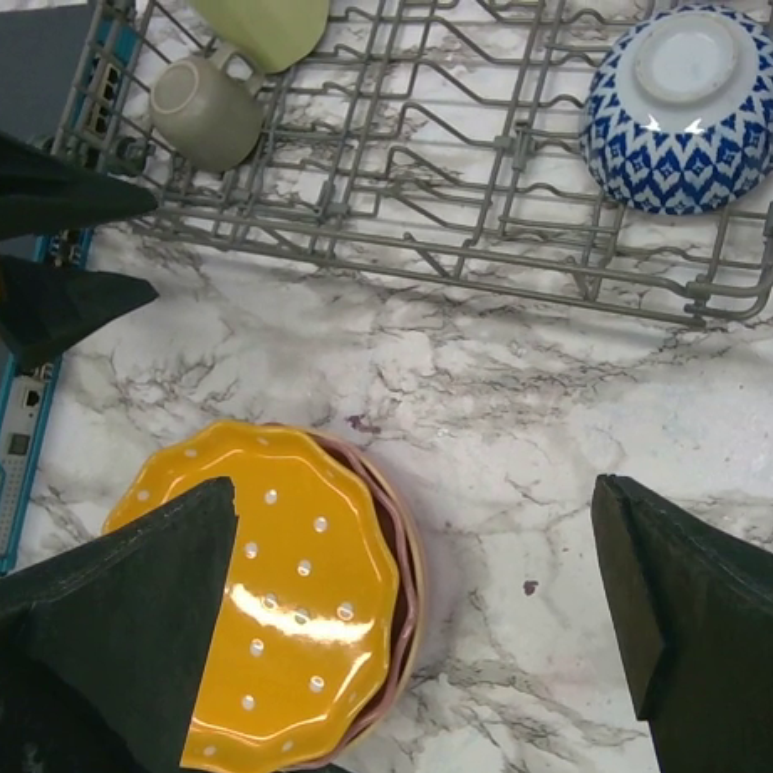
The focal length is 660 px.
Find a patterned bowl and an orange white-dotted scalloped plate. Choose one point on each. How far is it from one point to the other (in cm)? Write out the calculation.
Patterned bowl: at (689, 113), depth ≈ 32.8 cm
Orange white-dotted scalloped plate: at (297, 658), depth ≈ 36.8 cm
Difference in the image plane ≈ 35.5 cm
Depth difference = 36.8 - 32.8 = 4.0 cm
Straight-line distance = √(difference in the image plane² + depth difference²) = √(35.5² + 4.0²) = 35.7 cm
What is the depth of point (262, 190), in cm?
48.0
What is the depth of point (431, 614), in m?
0.398
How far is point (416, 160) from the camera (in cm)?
43.9
